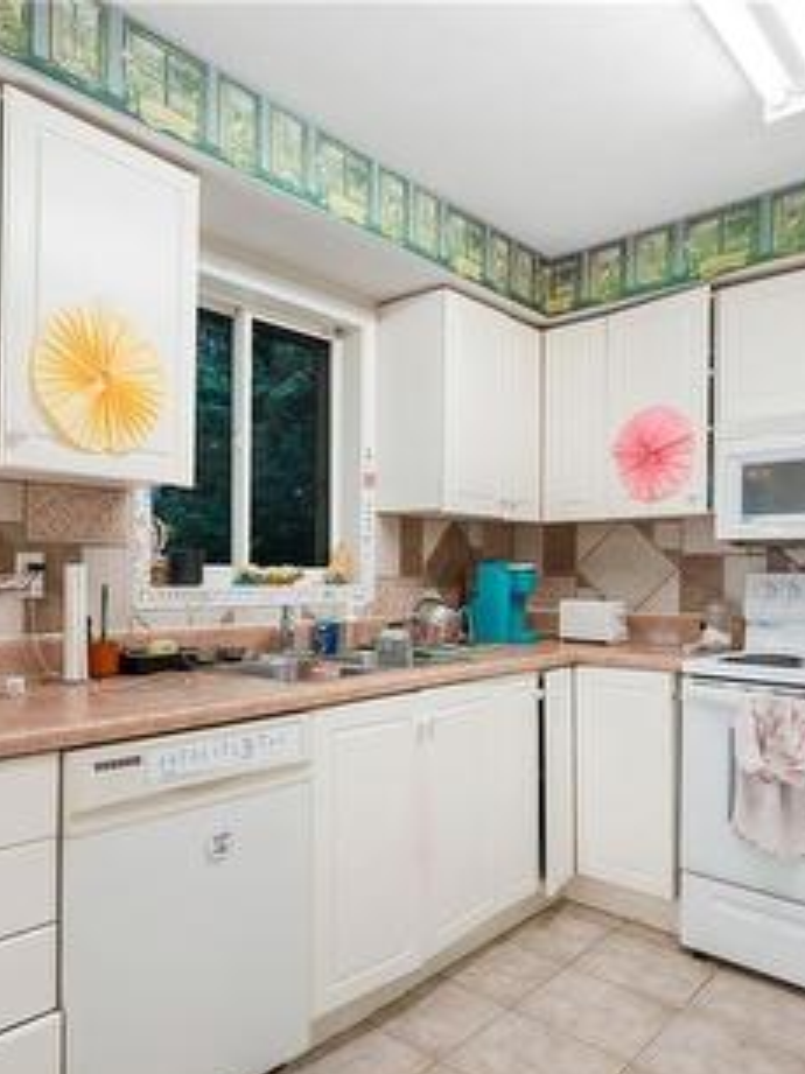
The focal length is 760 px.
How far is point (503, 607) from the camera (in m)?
3.134
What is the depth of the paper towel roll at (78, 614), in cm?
197.4
